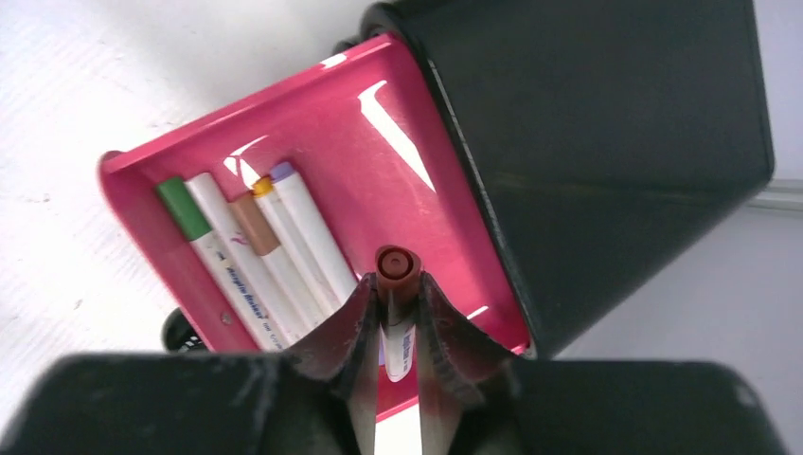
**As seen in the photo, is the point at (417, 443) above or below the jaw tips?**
Below.

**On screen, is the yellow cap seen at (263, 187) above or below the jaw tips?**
Above.

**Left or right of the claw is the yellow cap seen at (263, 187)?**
Left.

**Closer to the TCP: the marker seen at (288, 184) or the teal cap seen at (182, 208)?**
The marker.

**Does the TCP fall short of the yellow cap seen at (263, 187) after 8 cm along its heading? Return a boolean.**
False

